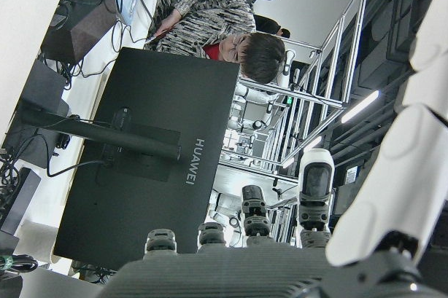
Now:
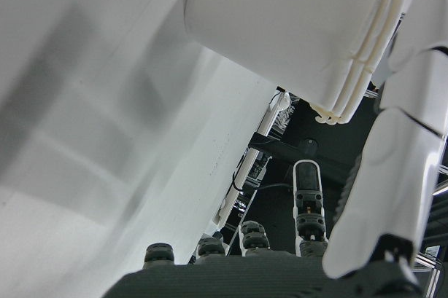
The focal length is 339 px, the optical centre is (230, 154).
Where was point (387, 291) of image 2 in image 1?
on the gripper
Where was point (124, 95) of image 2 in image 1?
out of view
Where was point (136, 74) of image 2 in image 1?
out of view
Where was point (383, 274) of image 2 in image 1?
on the gripper
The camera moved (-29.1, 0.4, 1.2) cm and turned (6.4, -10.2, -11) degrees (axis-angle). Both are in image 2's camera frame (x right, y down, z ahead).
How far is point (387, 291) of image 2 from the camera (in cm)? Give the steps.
In image 1: it moves with the camera, so can't triangulate
Depth by eye: about 7.6 cm
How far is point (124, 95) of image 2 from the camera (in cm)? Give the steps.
In image 1: out of view, so can't triangulate
Depth by eye: about 18.2 cm
